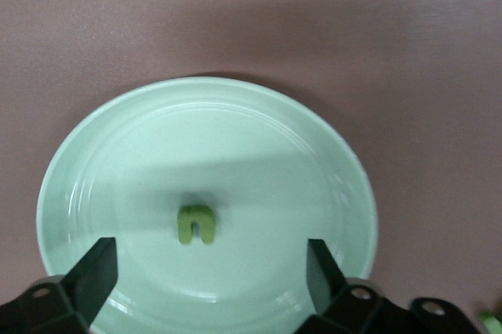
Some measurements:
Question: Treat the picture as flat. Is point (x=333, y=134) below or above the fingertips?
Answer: above

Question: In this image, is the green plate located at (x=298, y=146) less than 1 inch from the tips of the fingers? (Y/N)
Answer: N

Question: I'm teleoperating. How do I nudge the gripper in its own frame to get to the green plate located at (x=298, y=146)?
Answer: 5.0 cm to the right / 5.1 cm up / 4.0 cm forward

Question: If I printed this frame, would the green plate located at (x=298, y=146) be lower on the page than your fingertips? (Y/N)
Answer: N

